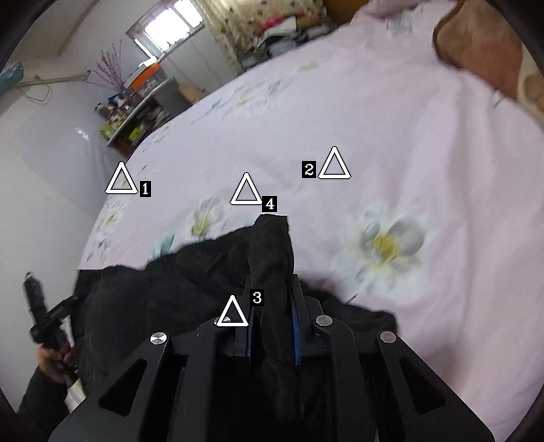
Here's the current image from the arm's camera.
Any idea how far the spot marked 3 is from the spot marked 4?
0.261 m

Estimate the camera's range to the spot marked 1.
0.797 m

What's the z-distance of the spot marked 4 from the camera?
0.329 m

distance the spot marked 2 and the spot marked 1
0.973 m

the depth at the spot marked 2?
0.264 m

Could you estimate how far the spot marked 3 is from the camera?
0.089 m

